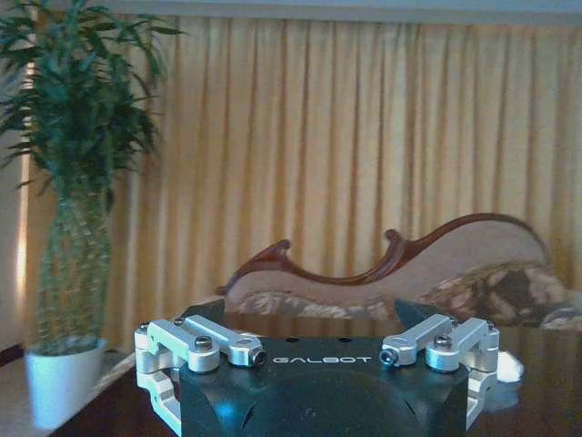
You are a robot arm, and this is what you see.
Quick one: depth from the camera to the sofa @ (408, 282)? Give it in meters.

1.79 m

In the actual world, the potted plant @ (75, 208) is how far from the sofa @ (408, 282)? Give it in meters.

1.67 m

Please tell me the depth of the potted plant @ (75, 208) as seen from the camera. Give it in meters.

1.71 m

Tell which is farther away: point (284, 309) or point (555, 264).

Point (555, 264)

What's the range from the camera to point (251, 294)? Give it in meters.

1.62 m

